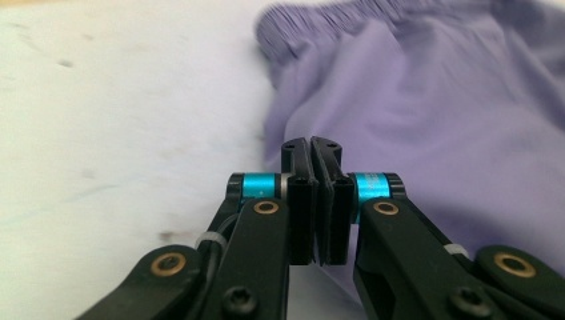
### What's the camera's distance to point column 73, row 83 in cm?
19.0 cm

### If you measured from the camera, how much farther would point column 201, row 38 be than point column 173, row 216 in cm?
8.9 cm

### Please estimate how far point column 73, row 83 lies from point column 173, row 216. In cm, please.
12.5 cm

